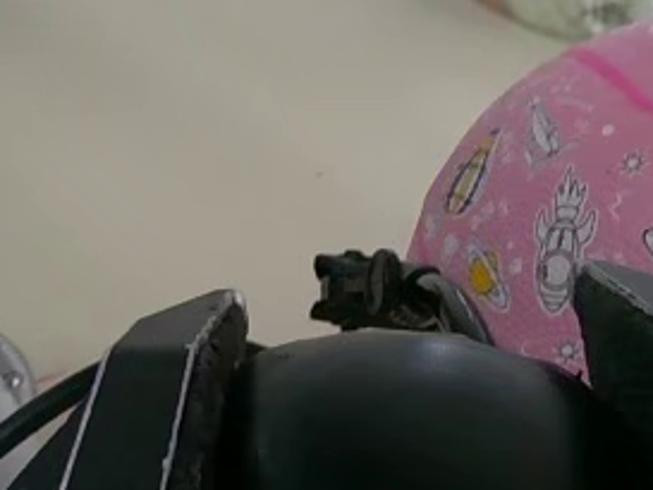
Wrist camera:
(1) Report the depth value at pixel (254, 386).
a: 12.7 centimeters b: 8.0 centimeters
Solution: b
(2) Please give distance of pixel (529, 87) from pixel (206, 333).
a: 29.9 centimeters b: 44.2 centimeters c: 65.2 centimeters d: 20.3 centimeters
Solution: d
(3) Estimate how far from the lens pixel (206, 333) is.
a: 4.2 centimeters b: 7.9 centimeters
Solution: b
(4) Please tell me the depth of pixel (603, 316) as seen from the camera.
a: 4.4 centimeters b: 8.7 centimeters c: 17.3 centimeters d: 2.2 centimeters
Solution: b
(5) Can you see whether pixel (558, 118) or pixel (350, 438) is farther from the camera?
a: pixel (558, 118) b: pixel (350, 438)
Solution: a
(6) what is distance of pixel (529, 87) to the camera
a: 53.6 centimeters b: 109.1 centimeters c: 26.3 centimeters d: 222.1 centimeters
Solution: c
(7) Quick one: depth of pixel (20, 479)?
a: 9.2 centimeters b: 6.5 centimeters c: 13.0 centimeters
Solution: b
